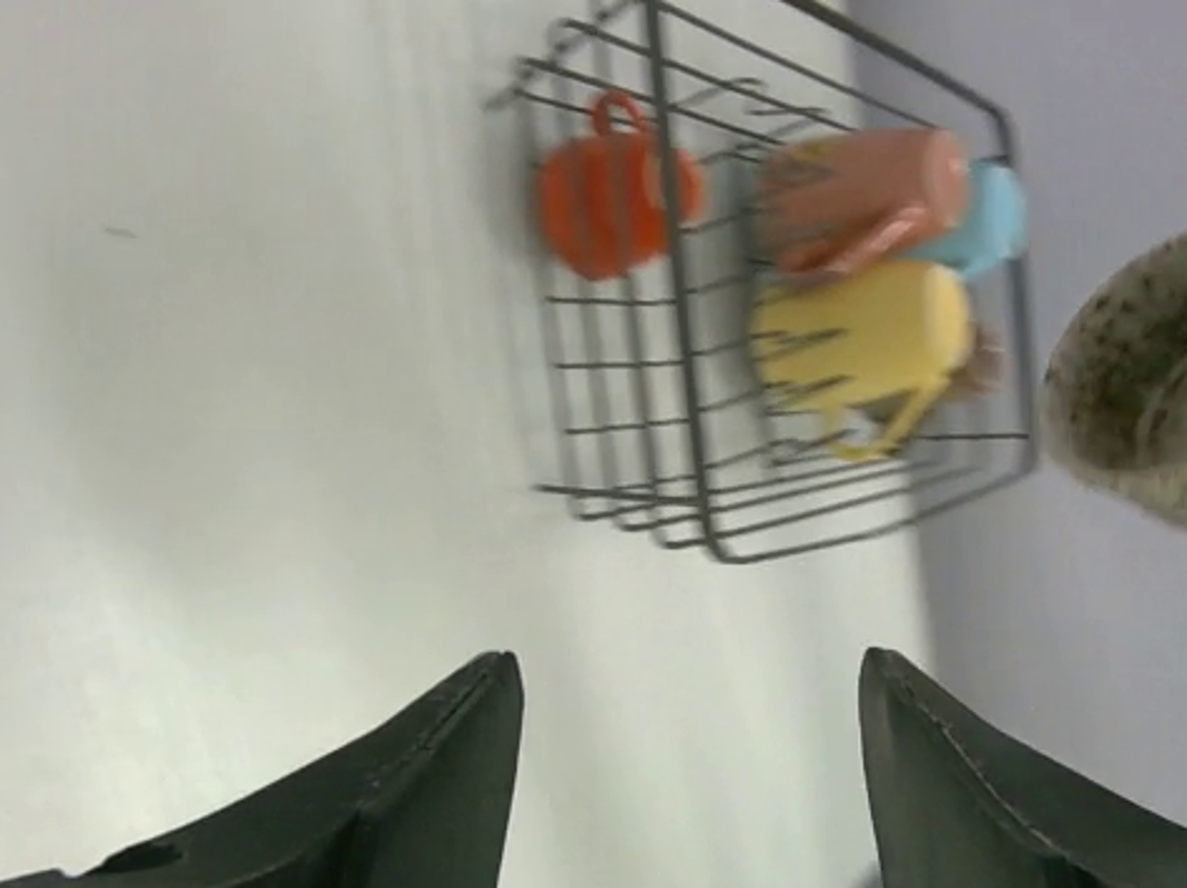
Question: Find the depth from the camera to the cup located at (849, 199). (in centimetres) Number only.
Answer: 54.8

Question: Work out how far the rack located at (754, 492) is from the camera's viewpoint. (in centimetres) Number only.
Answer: 61.1

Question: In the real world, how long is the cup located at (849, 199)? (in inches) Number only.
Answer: 4.7

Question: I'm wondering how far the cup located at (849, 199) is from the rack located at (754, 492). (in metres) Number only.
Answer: 0.180

